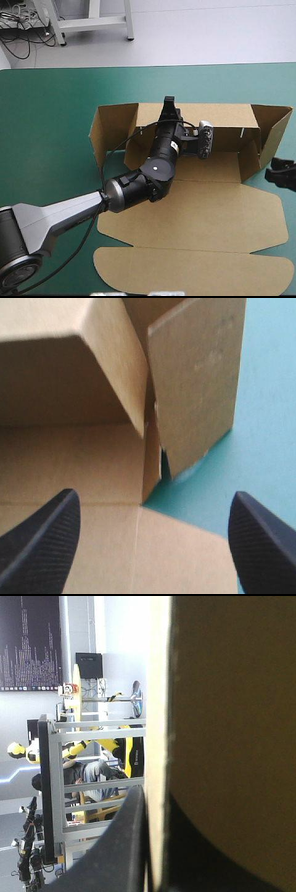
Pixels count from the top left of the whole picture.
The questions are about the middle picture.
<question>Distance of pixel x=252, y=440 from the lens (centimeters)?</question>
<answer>approximately 35.0 cm</answer>
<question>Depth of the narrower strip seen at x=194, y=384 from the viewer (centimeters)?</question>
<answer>approximately 24.3 cm</answer>
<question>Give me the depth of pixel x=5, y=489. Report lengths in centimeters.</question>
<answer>approximately 37.1 cm</answer>
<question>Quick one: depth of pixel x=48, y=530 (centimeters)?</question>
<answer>approximately 9.1 cm</answer>
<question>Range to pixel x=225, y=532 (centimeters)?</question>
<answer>approximately 31.3 cm</answer>
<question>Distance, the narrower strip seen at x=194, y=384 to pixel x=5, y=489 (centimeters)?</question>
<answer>approximately 26.4 cm</answer>
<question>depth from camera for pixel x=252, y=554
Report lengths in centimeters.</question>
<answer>approximately 9.9 cm</answer>
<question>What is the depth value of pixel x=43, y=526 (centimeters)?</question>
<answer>approximately 9.0 cm</answer>
